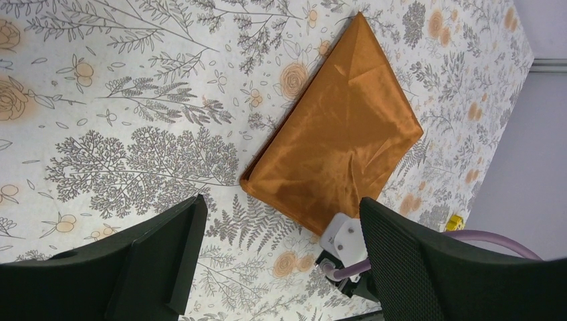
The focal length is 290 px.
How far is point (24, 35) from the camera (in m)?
0.180
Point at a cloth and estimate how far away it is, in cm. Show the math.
Pixel: (349, 132)
Edges: (288, 216), (391, 71)
Span in pixels = √((391 - 288)² + (216 - 71)²) = 178 px
Actual span ≈ 23.9 cm
Depth = focal length · actual span / span in pixels = 290 · 23.9 / 178 = 38.9 cm
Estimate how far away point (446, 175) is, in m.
0.627
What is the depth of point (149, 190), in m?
0.253
